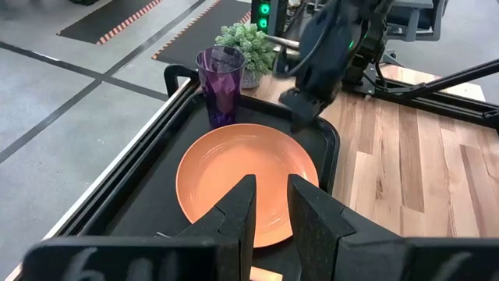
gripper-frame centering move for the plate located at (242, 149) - 1.2 inches to the left and 5.3 inches down
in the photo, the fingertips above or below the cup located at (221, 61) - Below
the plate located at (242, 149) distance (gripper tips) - 16.3 inches
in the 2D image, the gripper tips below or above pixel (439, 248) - Above
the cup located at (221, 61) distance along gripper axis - 17.1 inches
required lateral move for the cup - Left
